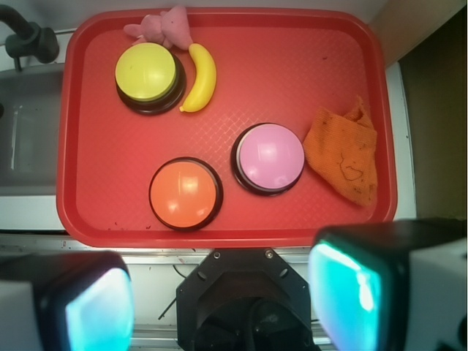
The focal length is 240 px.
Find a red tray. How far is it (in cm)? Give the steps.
Position in the image: (292, 51)
Edges: (60, 128), (391, 128)
Span in the image = 391 − 60 = 331 px
Physical span ≈ 41.9 cm
Depth = focal length × physical span ÷ span in the image = 240 × 41.9 ÷ 331 = 30.4 cm
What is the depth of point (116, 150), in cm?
30.8
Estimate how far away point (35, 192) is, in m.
0.311
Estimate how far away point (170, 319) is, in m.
0.300
